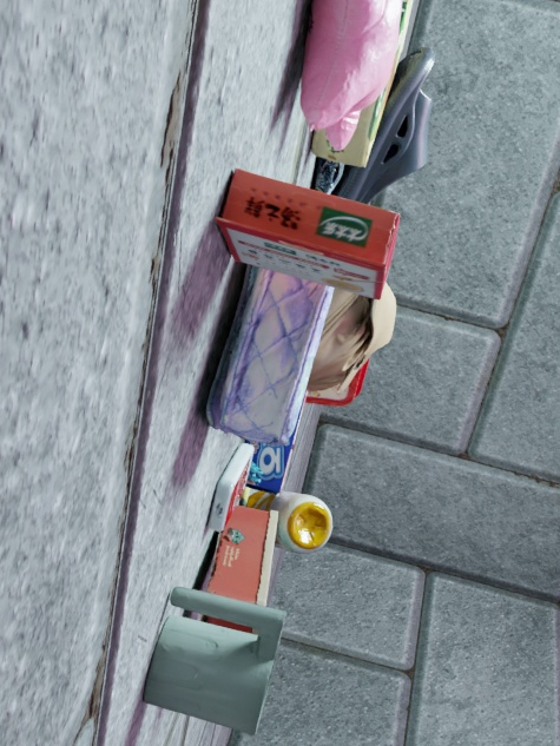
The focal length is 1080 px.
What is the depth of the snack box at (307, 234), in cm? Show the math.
Edge pixels: (220, 210), (392, 258)
Physical span ≈ 12.0 cm
Span in pixels = √((392 - 220)² + (258 - 210)²) = 179 px
Distance from the camera = focal length · physical span / span in pixels = 1080 · 12.0 / 179 = 72.4 cm
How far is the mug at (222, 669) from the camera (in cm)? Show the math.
Edge pixels: (229, 597), (198, 718)
Physical span ≈ 11.0 cm
Span in pixels = √((229 - 198)² + (718 - 597)²) = 125 px
Distance from the camera = focal length · physical span / span in pixels = 1080 · 11.0 / 125 = 95.0 cm
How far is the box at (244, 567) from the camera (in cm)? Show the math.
Edge pixels: (254, 508), (226, 626)
Physical span ≈ 13.1 cm
Span in pixels = √((254 - 226)² + (626 - 508)²) = 121 px
Distance from the camera = focal length · physical span / span in pixels = 1080 · 13.1 / 121 = 116.9 cm
